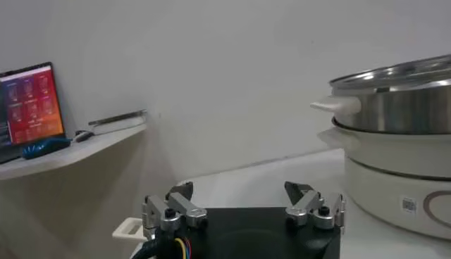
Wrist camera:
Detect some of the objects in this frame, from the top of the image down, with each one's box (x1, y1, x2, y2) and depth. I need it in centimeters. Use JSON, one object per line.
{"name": "white electric steamer pot", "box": [311, 55, 451, 239], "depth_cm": 29.1}
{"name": "white plastic handle", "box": [310, 96, 362, 115], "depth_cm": 33.2}
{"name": "black flat device", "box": [88, 110, 147, 126], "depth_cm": 66.7}
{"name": "white plastic handle", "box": [317, 127, 360, 151], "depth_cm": 36.6}
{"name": "white plastic handle", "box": [112, 217, 147, 243], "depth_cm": 34.7}

